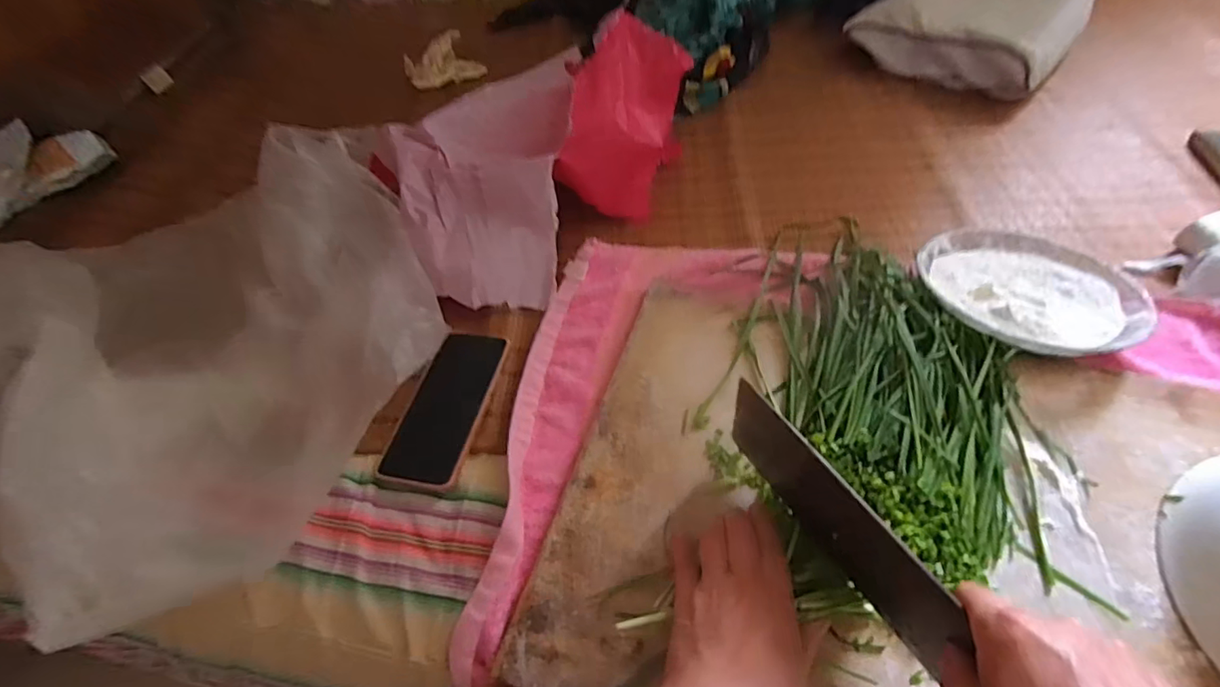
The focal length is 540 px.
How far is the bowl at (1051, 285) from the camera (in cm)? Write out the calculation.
Edges: (920, 250), (1148, 338)
Real size ≈ 23.3 cm
Size in pixels = √((1148 − 920)² + (338 − 250)²) = 244 px
Distance = focal length × real size ÷ size in pixels = 540 × 23.3 ÷ 244 = 51.6 cm
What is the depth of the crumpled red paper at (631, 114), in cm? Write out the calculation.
Edges: (644, 23), (603, 214)
Real size ≈ 24.1 cm
Size in pixels = √((644 − 603)² + (214 − 23)²) = 195 px
Distance = focal length × real size ÷ size in pixels = 540 × 24.1 ÷ 195 = 66.7 cm
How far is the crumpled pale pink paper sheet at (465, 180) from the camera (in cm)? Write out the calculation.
Edges: (540, 63), (540, 310)
Real size ≈ 29.9 cm
Size in pixels = 310 − 63 = 247 px
Distance = focal length × real size ÷ size in pixels = 540 × 29.9 ÷ 247 = 65.4 cm
